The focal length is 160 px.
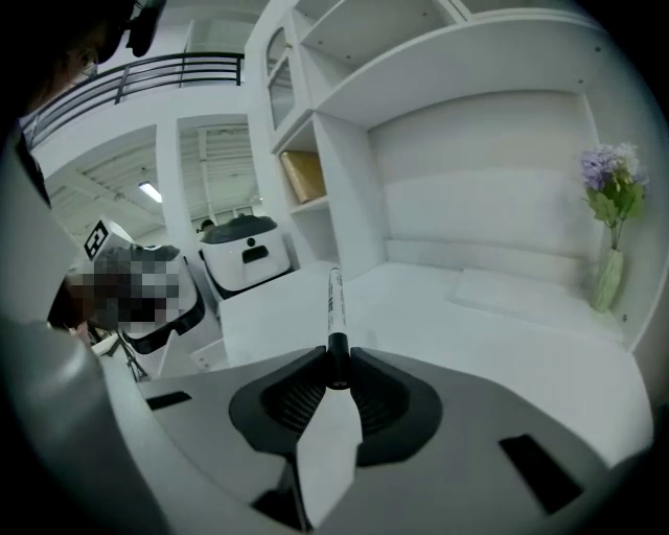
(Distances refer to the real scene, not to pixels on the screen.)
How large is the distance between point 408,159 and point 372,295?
1.478ft

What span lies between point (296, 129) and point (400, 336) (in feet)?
2.094

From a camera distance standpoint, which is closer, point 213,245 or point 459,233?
point 459,233

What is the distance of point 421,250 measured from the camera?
0.499m

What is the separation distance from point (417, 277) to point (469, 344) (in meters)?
0.263

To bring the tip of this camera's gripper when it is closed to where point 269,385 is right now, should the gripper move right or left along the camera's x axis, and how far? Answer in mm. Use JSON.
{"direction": "left", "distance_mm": 23}

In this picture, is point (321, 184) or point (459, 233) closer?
point (459, 233)

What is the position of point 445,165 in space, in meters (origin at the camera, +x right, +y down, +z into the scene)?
(0.317, -0.307, 0.351)

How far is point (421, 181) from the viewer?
16.60 inches

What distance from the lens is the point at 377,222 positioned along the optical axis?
1.832 feet

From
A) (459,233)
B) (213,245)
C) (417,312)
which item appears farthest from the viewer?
(213,245)

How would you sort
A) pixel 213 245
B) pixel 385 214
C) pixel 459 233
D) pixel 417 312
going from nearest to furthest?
pixel 417 312, pixel 459 233, pixel 385 214, pixel 213 245

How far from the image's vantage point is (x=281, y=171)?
0.564 metres

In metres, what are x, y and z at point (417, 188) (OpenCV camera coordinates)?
(0.262, -0.267, 0.441)

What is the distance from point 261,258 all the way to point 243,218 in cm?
27.8

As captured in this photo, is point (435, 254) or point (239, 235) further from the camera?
point (239, 235)

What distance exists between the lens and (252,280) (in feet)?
3.034

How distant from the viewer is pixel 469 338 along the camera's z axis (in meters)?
0.202

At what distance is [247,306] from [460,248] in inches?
26.78

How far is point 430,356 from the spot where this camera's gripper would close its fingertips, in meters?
0.189

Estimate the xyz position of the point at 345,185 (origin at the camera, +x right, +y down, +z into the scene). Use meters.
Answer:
(0.026, -0.258, 0.439)

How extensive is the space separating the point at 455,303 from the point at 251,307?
537 millimetres

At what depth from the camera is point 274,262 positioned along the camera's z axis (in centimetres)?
101.8

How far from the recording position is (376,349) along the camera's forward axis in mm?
236

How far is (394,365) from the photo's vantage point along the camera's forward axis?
0.248 feet

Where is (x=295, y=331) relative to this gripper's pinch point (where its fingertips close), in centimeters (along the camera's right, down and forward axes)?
(-8.0, 7.4, 20.3)

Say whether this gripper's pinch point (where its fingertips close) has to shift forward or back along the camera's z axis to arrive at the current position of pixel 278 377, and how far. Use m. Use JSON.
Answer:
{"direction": "back", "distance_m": 0.043}
